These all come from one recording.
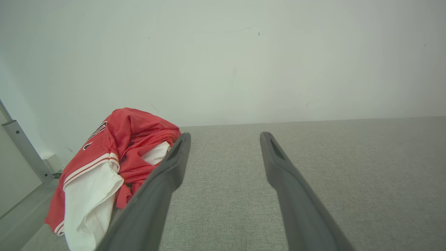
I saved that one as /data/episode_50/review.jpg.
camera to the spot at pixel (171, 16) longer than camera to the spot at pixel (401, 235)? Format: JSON {"estimate": true}
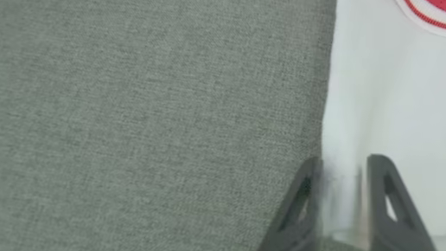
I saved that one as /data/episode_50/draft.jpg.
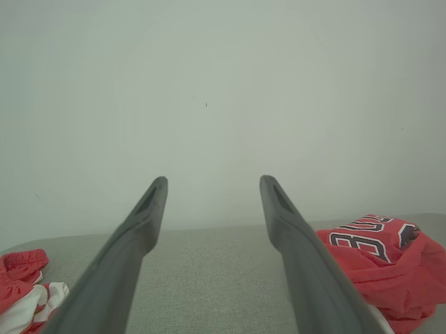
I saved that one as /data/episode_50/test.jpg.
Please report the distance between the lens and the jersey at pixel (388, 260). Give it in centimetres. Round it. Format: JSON {"estimate_cm": 24}
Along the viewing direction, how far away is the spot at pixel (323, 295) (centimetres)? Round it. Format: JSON {"estimate_cm": 6}
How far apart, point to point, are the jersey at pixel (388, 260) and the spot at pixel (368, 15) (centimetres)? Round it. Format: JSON {"estimate_cm": 61}
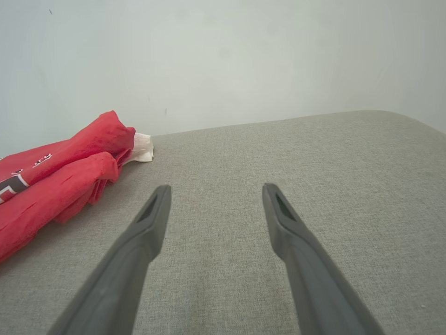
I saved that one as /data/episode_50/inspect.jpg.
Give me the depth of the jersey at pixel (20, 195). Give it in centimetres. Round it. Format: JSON {"estimate_cm": 22}
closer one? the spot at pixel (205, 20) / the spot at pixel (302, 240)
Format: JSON {"estimate": "spot at pixel (302, 240)"}
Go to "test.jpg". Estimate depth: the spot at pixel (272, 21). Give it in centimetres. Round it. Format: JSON {"estimate_cm": 54}
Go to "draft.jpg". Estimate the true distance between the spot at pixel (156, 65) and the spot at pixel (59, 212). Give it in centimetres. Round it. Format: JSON {"estimate_cm": 7}
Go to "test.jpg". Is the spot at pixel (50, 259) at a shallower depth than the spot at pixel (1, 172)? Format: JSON {"estimate": true}
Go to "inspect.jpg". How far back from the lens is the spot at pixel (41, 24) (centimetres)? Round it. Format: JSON {"estimate_cm": 51}
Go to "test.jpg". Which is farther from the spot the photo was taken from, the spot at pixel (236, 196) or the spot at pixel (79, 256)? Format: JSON {"estimate": "spot at pixel (236, 196)"}
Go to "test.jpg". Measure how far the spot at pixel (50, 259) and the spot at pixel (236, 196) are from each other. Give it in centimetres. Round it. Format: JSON {"estimate_cm": 44}
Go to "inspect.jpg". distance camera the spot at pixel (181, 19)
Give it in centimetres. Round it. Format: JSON {"estimate_cm": 51}
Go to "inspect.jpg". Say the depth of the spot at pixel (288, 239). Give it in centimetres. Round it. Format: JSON {"estimate_cm": 8}
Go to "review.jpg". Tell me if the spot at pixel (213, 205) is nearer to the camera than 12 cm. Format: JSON {"estimate": false}
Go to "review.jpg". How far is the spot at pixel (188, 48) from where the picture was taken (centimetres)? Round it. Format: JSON {"estimate_cm": 58}
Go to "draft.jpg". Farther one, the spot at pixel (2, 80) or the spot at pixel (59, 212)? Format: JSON {"estimate": "spot at pixel (2, 80)"}
